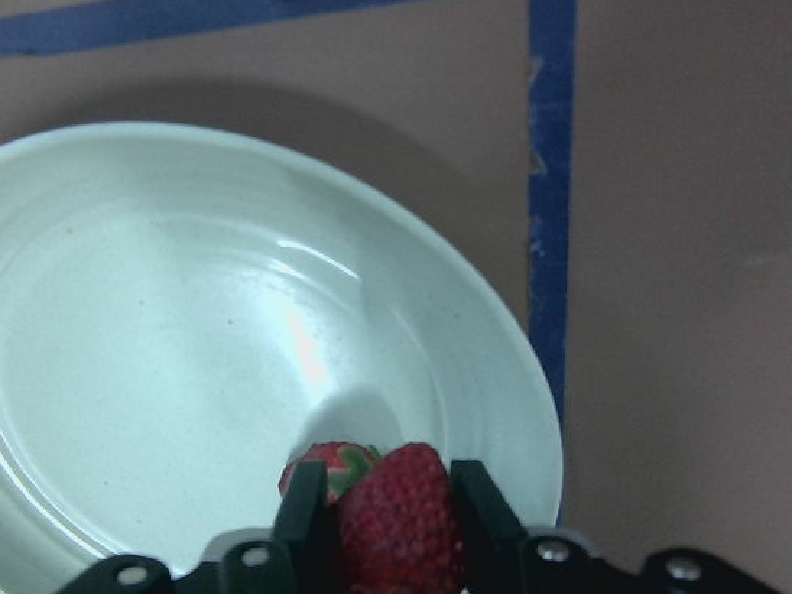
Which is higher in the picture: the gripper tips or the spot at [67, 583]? The gripper tips.
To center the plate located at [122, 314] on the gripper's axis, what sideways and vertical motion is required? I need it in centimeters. Left by 7.3 centimeters, then up by 3.8 centimeters.
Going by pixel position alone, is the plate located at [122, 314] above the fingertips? Yes.
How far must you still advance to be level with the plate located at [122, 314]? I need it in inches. Approximately 1.4 inches.
